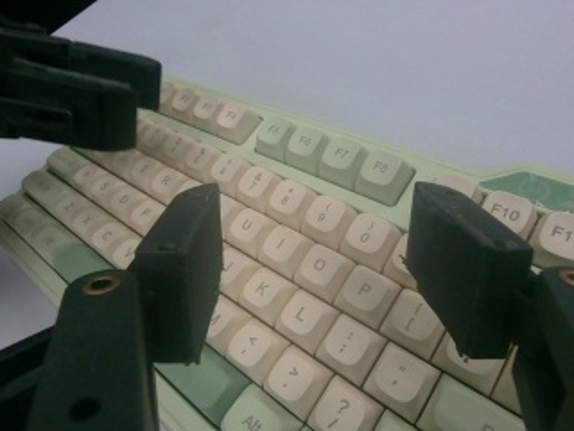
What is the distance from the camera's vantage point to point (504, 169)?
14.8 centimetres

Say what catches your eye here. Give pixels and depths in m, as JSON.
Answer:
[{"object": "keyboard", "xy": [304, 223], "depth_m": 0.157}]

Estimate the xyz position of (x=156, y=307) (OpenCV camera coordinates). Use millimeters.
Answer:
(-25, 17, 73)

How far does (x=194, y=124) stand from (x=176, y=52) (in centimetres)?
15.1

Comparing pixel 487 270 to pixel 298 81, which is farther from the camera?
pixel 298 81

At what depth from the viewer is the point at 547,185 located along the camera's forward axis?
13.9 centimetres

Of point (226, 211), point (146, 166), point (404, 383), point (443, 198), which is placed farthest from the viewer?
point (146, 166)

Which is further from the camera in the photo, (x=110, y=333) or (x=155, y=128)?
(x=155, y=128)

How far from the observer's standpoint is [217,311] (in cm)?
14.7

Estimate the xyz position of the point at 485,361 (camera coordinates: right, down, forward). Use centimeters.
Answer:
(5.8, 4.3, 11.3)

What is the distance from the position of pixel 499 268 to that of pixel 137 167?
0.18m

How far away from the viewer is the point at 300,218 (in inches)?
6.28

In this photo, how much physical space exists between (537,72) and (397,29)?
0.10 meters

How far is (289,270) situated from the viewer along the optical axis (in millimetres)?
150

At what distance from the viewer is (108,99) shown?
0.400 feet

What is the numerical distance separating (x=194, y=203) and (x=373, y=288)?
2.91 inches

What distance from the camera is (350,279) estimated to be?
139 millimetres

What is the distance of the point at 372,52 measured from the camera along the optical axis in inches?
10.27
